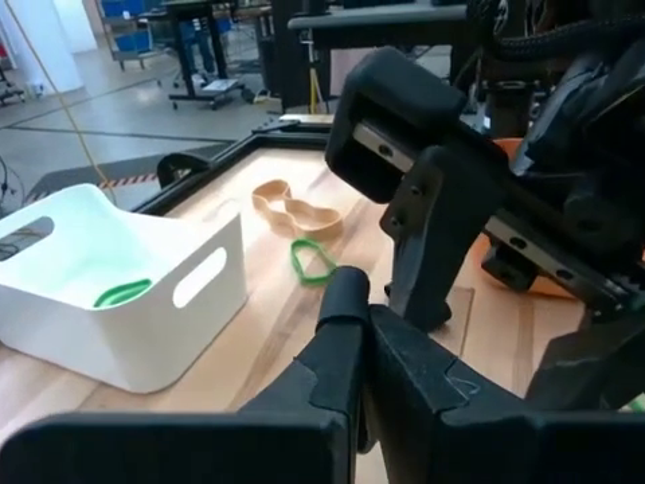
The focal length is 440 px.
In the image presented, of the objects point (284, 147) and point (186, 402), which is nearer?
point (186, 402)

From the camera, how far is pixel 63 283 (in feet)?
1.291

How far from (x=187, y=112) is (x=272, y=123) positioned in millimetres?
3804

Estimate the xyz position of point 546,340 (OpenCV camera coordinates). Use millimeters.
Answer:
(153, 67, 295)

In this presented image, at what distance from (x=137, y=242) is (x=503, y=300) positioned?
1.053 feet

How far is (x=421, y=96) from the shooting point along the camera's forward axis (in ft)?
0.471

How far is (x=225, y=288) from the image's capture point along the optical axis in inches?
12.85

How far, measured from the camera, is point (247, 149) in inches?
26.08

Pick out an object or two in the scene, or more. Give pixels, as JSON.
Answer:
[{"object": "green band", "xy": [121, 291]}]

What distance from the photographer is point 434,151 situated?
0.136m

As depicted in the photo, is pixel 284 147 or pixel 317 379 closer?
pixel 317 379

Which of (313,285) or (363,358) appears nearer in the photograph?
(363,358)

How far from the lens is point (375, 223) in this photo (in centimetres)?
45.2

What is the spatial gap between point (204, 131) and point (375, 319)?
3.788 metres

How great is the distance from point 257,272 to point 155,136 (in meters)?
3.641

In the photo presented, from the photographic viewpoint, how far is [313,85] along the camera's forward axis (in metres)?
1.094

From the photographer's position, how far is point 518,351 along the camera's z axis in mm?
289

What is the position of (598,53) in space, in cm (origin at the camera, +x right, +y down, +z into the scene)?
(9.5, -6.5, 14.8)
